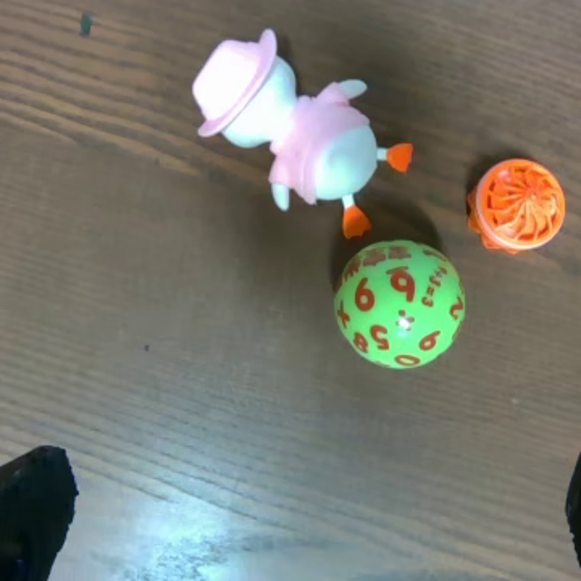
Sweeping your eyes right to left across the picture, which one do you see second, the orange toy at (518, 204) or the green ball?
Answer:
The green ball.
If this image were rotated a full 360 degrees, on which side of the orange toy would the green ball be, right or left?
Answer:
Left.
